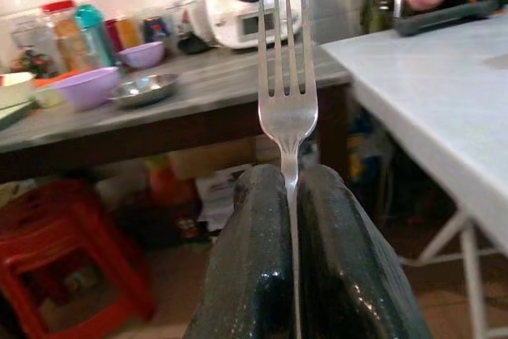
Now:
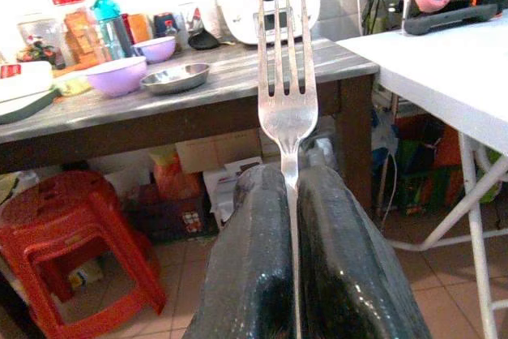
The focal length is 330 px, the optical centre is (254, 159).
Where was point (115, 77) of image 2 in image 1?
[84, 89]
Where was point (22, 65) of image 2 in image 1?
[5, 76]
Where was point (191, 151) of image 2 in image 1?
[184, 158]
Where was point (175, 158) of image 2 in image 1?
[169, 165]
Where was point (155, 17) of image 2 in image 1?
[145, 21]
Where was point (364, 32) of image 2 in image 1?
[362, 31]
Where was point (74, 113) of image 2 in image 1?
[41, 128]
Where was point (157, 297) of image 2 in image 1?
[146, 305]
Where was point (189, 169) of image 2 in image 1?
[182, 175]
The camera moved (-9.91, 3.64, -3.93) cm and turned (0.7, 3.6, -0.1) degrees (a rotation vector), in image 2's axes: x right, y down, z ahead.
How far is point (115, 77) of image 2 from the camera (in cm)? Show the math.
In image 1: (84, 89)
Lens distortion: small
Corrected for the turn = (84, 89) rotated by (-0.7, -3.6, 0.1) degrees = (57, 90)
Disparity in x = 57 − 115 = -58 px
Pixels from centre = 57 − 254 = -197 px
Depth = (focal length × move right − pixels from centre × move ahead) ÷ disparity = (330 × (-9.91) − (-197) × (-3.93)) ÷ (-58) = (-3270.3 − 774.21) ÷ (-58) = -4044.51 ÷ (-58) = 69.7 cm
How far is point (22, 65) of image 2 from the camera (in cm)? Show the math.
In image 1: (5, 76)
Lens distortion: small
Corrected for the turn = (5, 76) rotated by (-0.7, -3.6, 0.1) degrees = (-28, 76)
Disparity in x = -28 − 22 = -50 px
Pixels from centre = -28 − 254 = -282 px
Depth = (focal length × move right − pixels from centre × move ahead) ÷ disparity = (330 × (-9.91) − (-282) × (-3.93)) ÷ (-50) = (-3270.3 − 1108.26) ÷ (-50) = -4378.56 ÷ (-50) = 87.6 cm
